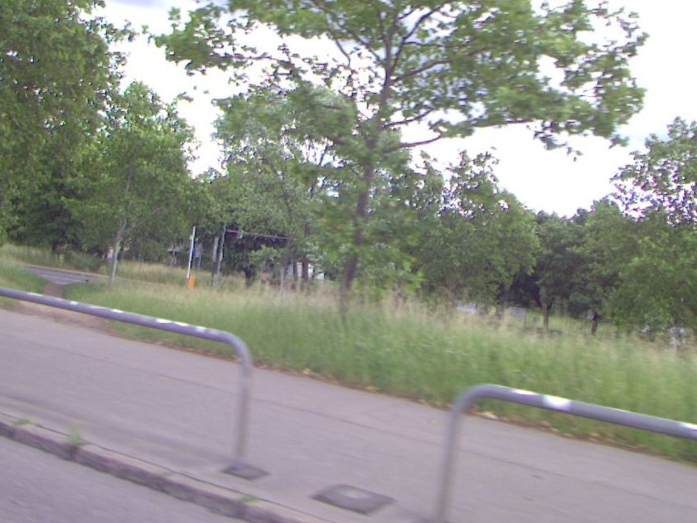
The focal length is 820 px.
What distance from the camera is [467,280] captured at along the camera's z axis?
172ft

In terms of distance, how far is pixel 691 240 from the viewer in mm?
36204

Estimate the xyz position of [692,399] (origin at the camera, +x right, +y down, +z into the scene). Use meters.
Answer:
(3.63, 1.40, 8.82)

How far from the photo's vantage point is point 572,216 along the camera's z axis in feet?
232

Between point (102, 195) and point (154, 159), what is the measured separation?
429cm

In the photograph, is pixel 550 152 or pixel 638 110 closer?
pixel 550 152

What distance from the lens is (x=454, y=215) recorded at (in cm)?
5485

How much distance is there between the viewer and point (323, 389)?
29.5ft

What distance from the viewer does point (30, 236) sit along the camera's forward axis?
210 ft

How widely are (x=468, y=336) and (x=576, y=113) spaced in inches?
129

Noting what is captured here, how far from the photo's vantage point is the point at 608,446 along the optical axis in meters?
7.94

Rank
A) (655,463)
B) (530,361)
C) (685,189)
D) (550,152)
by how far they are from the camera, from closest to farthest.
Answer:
(655,463) → (530,361) → (550,152) → (685,189)

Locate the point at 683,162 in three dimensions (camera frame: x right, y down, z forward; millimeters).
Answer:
(15483, -4398, 38641)

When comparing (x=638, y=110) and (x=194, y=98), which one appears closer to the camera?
(x=194, y=98)

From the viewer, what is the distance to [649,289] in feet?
122

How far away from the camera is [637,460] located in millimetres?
7527

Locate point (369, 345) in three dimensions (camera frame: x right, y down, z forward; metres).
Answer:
(0.26, 1.02, 10.36)

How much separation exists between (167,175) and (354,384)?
36.5 m

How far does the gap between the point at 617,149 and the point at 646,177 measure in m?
30.3

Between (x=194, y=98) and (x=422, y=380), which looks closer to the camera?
(x=422, y=380)

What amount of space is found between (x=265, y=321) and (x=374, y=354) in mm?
2507

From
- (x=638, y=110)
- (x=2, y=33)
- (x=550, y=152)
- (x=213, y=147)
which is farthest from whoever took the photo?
(x=213, y=147)

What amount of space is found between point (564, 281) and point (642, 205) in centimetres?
2701
